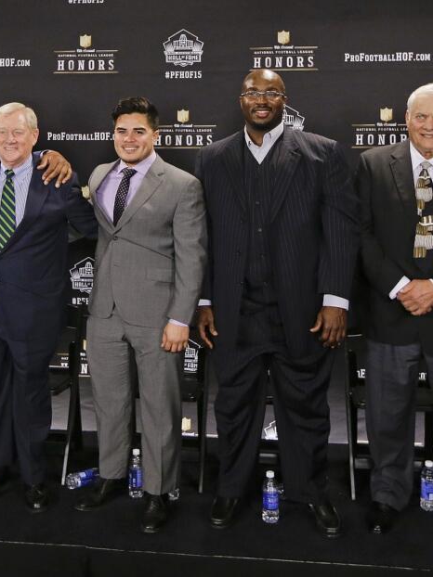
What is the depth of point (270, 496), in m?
3.092
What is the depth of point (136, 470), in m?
3.326
